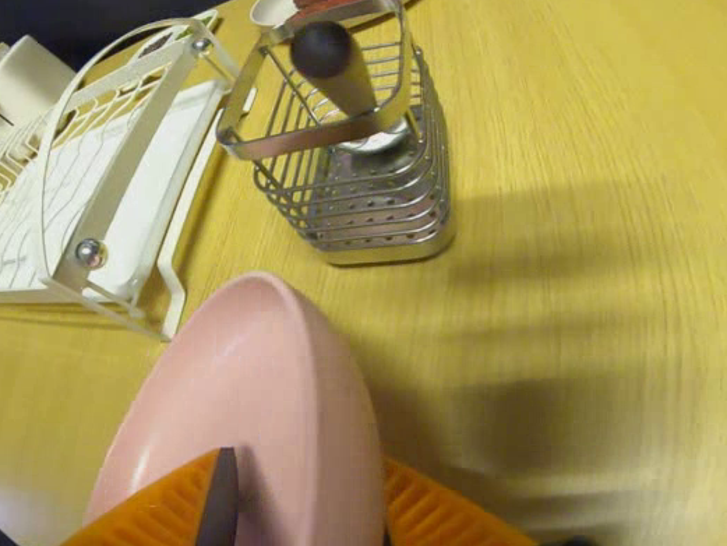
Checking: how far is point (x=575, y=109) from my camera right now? 0.237 meters
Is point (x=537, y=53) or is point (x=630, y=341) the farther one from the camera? point (x=537, y=53)
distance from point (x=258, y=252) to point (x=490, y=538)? 0.232 meters
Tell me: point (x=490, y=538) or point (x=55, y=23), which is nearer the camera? point (x=490, y=538)
